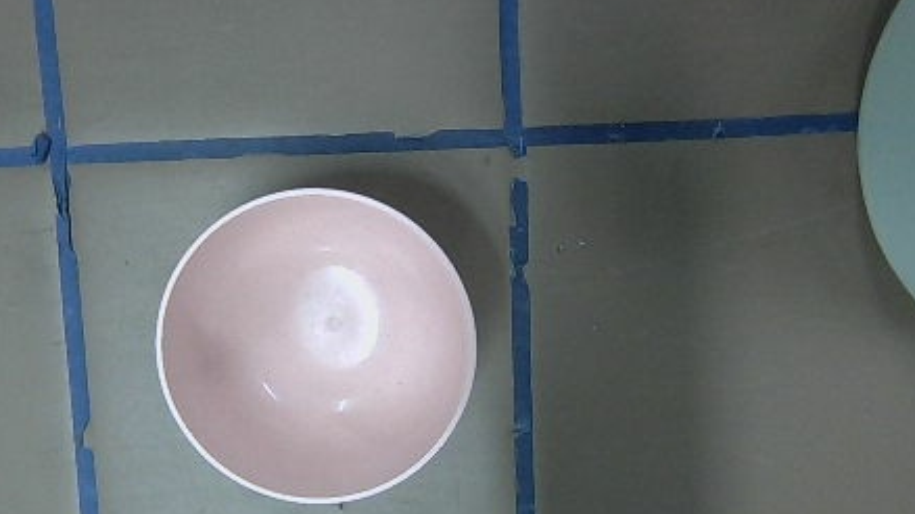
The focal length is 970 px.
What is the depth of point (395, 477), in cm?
47.7
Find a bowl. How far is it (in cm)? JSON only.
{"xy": [316, 335], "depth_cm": 51.3}
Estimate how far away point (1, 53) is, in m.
0.500
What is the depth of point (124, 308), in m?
0.518
